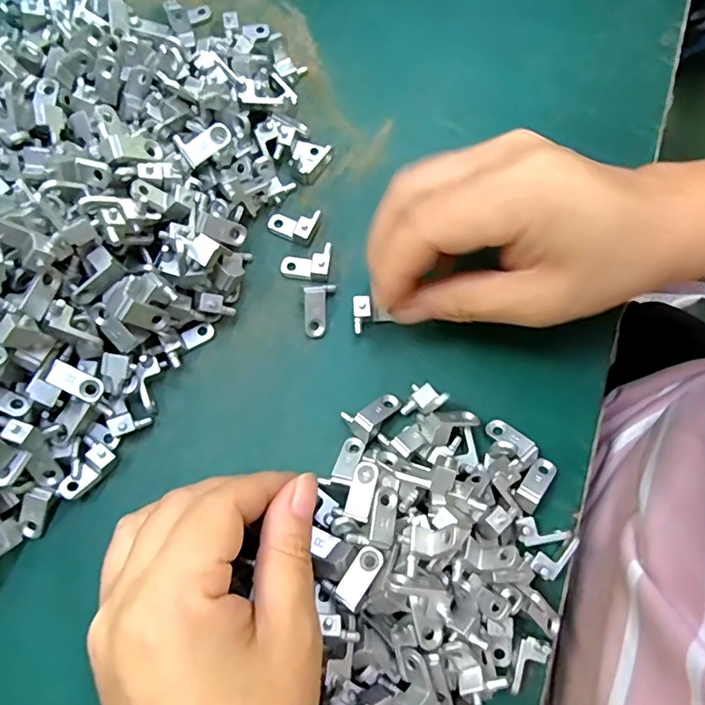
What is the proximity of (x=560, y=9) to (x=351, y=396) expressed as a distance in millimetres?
251

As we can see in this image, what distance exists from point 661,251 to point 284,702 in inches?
7.66

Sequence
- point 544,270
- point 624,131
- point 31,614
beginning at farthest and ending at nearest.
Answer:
point 624,131 → point 31,614 → point 544,270

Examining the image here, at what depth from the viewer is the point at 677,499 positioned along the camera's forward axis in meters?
0.217

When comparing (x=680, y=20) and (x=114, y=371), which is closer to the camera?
(x=114, y=371)

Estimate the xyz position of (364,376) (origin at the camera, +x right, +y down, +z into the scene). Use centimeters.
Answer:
(0.5, 1.1, 24.6)

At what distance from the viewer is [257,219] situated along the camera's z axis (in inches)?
10.38

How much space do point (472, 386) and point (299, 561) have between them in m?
0.112

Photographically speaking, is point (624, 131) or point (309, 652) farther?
point (624, 131)

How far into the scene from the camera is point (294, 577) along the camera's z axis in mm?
181

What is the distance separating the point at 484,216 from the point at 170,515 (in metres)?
0.148

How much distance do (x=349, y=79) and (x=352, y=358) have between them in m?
0.154

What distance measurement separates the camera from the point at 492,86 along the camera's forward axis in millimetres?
288

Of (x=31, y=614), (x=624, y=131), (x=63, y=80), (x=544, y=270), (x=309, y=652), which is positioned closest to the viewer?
(x=309, y=652)

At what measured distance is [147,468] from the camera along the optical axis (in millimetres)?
234

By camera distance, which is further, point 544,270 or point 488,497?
point 488,497

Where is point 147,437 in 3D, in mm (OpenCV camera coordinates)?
(-90, 38, 238)

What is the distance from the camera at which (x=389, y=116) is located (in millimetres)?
280

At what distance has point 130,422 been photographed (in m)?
0.229

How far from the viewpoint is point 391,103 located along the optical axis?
28.4cm

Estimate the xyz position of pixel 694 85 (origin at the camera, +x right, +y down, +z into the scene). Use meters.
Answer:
(0.715, -0.558, 1.127)

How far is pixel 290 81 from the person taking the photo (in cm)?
28.2

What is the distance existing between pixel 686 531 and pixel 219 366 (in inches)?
8.04
